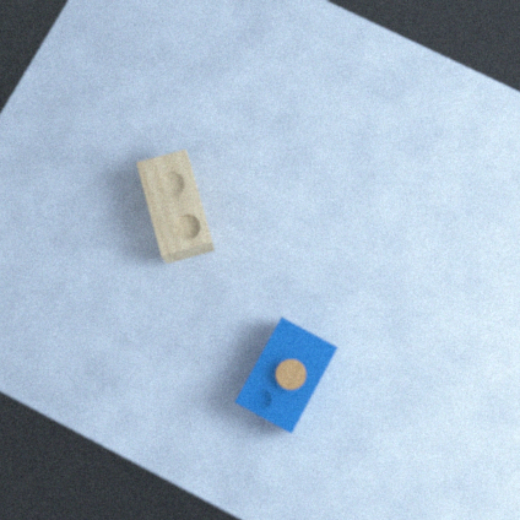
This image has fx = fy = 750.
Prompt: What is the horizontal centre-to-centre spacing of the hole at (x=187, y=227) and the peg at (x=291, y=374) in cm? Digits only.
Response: 23.8

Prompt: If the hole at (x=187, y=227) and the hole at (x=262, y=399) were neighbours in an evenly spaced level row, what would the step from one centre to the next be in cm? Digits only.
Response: 24.7

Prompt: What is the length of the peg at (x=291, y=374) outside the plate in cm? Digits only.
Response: 1.1

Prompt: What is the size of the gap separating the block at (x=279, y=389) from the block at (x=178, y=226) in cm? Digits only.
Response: 13.5

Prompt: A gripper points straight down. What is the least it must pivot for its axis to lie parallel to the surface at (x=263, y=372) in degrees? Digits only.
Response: 90

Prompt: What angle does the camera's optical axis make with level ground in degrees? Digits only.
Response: 78

